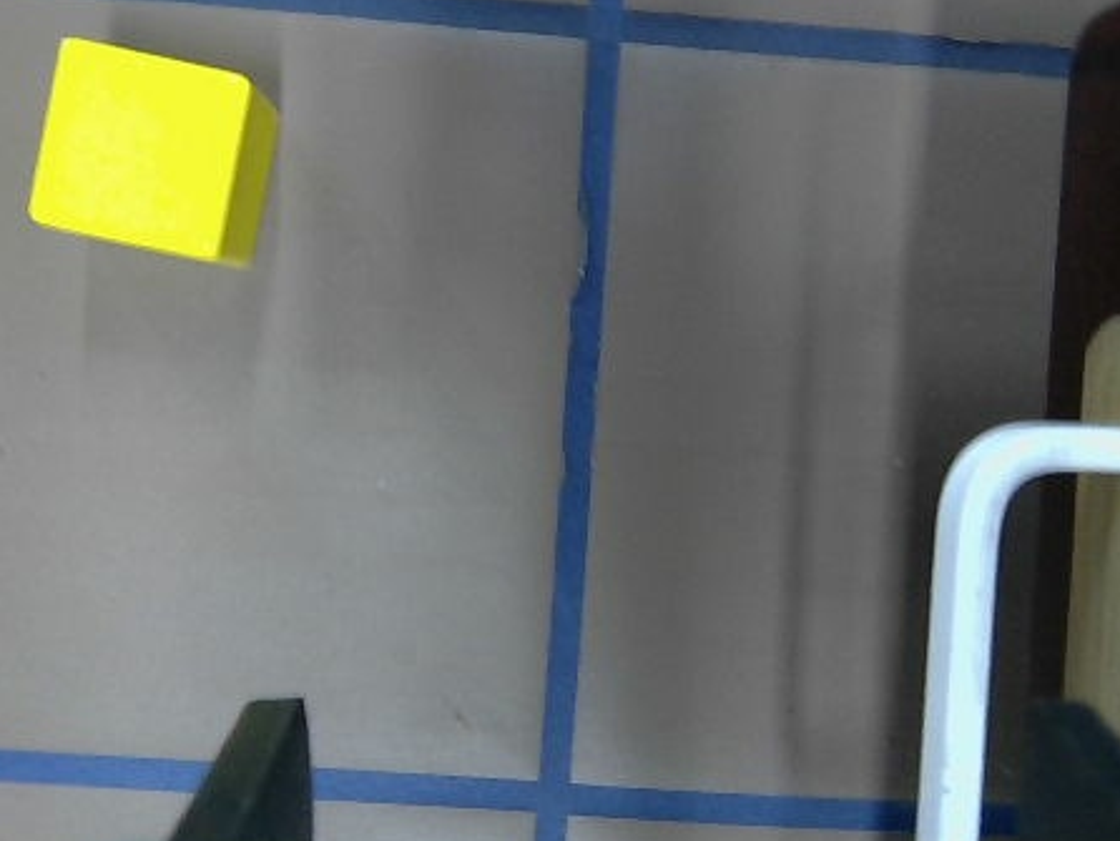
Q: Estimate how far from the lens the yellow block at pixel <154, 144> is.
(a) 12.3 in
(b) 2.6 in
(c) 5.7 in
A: (a)
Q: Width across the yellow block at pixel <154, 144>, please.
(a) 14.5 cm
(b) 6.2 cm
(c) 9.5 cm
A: (b)
